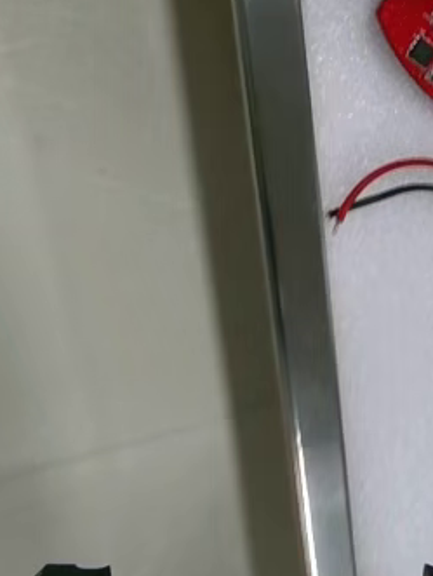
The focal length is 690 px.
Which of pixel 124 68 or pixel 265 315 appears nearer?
pixel 124 68

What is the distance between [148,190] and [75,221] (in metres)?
0.02

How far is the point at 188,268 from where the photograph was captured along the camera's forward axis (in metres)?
0.16

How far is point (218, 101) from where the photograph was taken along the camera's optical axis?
5.92 inches

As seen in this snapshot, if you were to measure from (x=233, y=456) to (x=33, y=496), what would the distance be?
0.05 metres

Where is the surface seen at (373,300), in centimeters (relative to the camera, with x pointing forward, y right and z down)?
(17.6, 4.0, 0.3)

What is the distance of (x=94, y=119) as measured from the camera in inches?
5.68

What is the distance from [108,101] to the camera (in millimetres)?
144

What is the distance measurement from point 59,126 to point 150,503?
0.312ft

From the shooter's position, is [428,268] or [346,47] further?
[428,268]

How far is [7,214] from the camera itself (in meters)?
0.15

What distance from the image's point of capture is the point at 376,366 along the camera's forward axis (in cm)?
18.2

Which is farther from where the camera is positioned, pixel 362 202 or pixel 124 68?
pixel 362 202

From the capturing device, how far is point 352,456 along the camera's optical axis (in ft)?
0.62

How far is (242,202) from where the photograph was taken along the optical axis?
0.16 metres

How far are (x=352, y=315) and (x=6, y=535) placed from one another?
0.10 m

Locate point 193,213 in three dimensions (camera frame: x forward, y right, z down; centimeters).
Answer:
(15.7, -0.5, -1.7)

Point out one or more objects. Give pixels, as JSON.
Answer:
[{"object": "metal tray", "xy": [277, 218]}]
